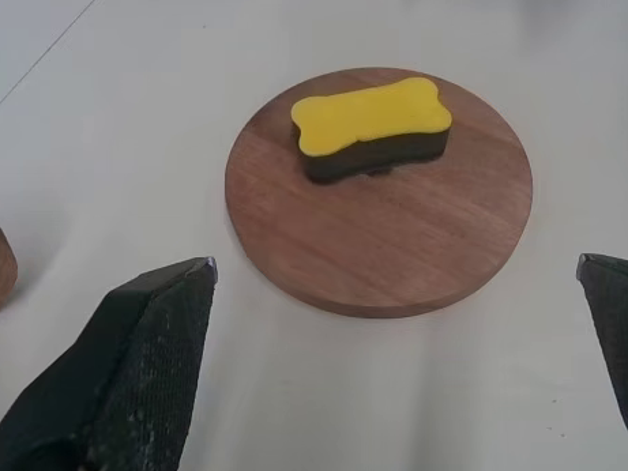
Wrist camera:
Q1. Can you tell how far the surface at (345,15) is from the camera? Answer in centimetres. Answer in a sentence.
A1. The surface at (345,15) appears at a camera distance of 33.2 cm.

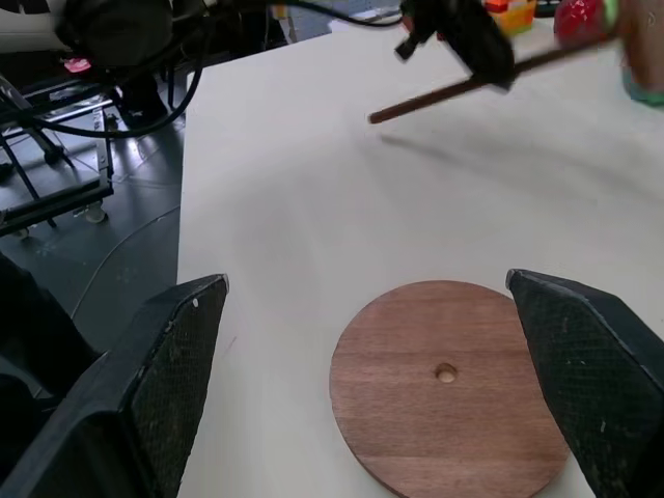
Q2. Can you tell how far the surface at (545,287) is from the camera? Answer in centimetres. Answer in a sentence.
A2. The surface at (545,287) appears at a camera distance of 8.6 cm.

